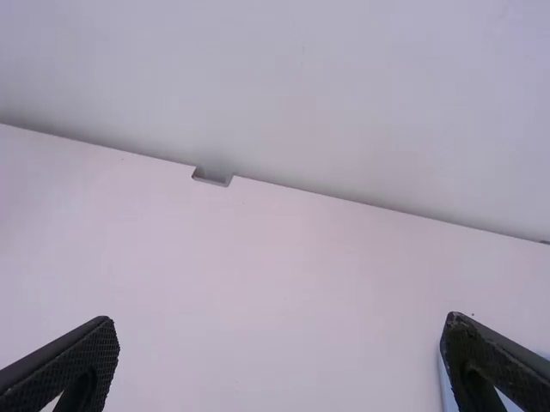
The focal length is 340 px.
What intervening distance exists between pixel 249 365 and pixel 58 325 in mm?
221

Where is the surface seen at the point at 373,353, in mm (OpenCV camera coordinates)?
(115, 170, 396)

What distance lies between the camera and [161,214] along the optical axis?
0.500 metres

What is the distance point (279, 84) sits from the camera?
0.465 m

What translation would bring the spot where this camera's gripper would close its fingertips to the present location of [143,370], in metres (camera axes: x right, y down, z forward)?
(-0.143, 0.137, 0.262)

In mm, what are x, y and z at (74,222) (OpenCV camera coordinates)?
(-286, 18, 474)

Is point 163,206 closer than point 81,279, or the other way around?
point 81,279

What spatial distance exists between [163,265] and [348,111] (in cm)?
32.8

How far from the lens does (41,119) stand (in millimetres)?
612

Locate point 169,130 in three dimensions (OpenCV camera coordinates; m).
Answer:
(-0.179, -0.133, 0.566)

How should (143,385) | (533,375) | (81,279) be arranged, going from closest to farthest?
1. (533,375)
2. (143,385)
3. (81,279)

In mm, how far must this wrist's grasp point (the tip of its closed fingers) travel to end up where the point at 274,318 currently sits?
332

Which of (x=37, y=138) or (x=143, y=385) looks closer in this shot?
(x=143, y=385)

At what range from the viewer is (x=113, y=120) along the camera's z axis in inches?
22.70

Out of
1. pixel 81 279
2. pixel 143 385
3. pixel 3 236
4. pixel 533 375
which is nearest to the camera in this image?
pixel 533 375

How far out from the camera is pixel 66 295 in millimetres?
401

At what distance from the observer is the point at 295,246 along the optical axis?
0.488 metres

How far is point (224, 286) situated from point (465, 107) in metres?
0.387

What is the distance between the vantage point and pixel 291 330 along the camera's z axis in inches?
15.93

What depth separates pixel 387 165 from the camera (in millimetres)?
520

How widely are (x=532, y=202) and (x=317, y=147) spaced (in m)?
0.340

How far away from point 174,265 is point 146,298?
2.13 inches

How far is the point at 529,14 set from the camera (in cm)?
35.0

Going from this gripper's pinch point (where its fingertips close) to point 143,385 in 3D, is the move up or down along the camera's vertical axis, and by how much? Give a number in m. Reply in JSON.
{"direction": "down", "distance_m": 0.148}

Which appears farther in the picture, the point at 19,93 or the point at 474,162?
the point at 19,93

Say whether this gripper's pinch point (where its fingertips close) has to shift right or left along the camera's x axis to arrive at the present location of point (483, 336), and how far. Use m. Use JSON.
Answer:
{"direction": "right", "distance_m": 0.047}

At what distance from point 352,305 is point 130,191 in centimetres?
37.1
